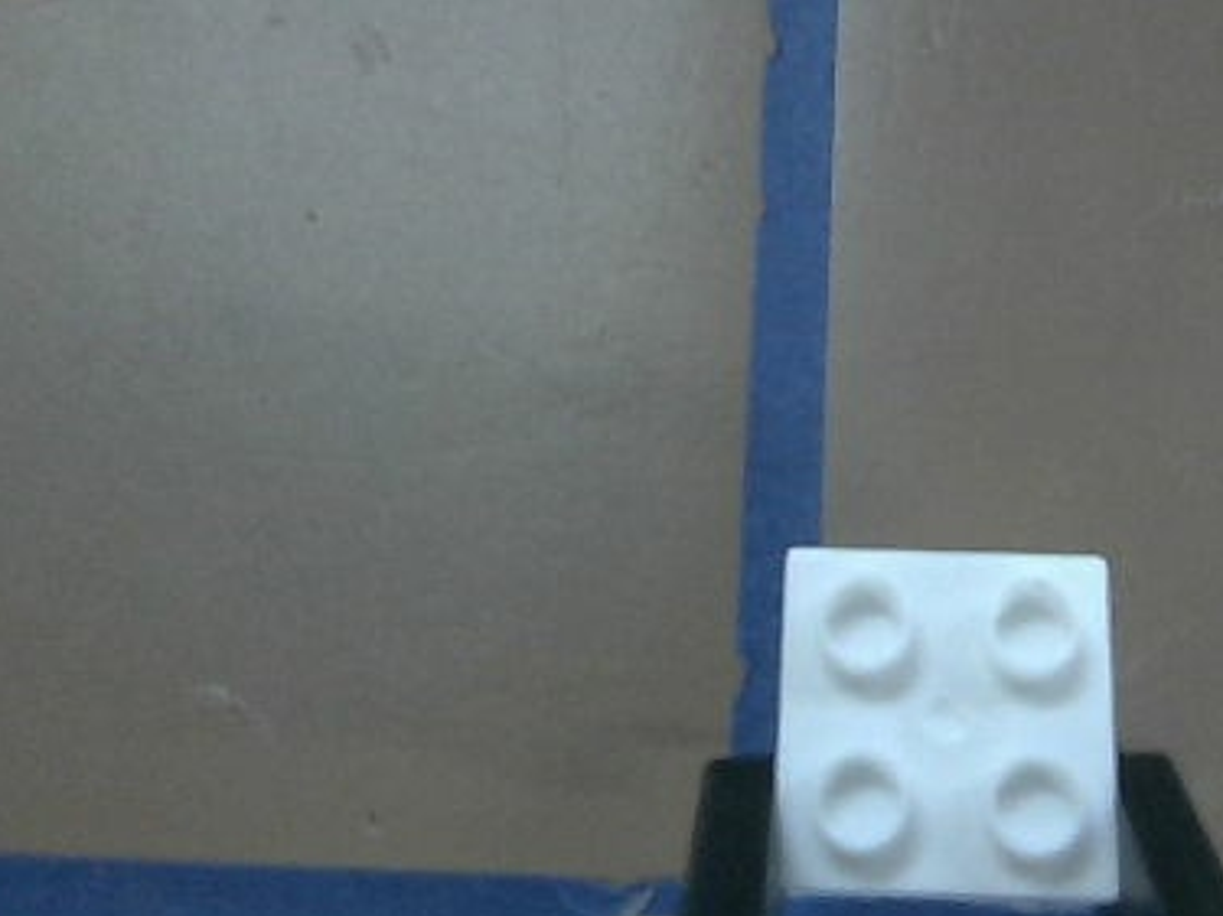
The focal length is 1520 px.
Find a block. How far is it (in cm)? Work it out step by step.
Position in the image: (944, 748)
Endpoints: (945, 896), (953, 557)
Size in pixels = √((953 − 945)² + (896 − 557)²) = 339 px
Real size ≈ 3.1 cm
Distance from the camera = focal length × real size ÷ size in pixels = 1520 × 3.1 ÷ 339 = 13.9 cm
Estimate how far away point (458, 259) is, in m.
0.20
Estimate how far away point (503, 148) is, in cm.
20.6
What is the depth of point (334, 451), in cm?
19.1
